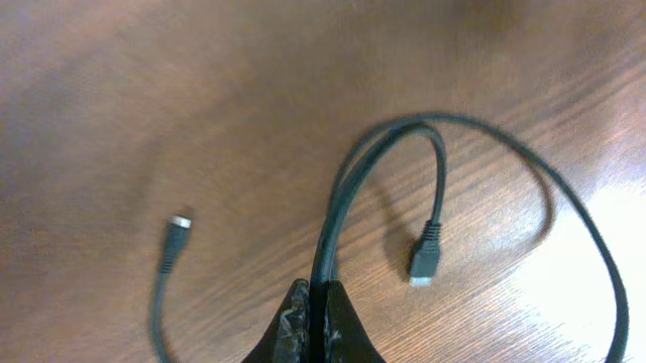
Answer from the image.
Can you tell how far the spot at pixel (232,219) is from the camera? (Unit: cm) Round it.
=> Close to 26 centimetres.
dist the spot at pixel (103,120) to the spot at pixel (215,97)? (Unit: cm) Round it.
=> About 10 centimetres.
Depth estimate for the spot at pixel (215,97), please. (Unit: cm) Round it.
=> Somewhere near 27 centimetres.
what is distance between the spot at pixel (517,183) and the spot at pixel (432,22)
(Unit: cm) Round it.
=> Around 14 centimetres, point to point.
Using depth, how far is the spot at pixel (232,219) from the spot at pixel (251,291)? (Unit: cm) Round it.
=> About 6 centimetres apart.
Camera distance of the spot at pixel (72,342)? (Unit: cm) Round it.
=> Roughly 26 centimetres from the viewpoint.
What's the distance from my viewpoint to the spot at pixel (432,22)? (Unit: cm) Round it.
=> It's about 27 centimetres away.
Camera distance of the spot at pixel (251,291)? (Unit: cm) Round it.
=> Roughly 25 centimetres from the viewpoint.
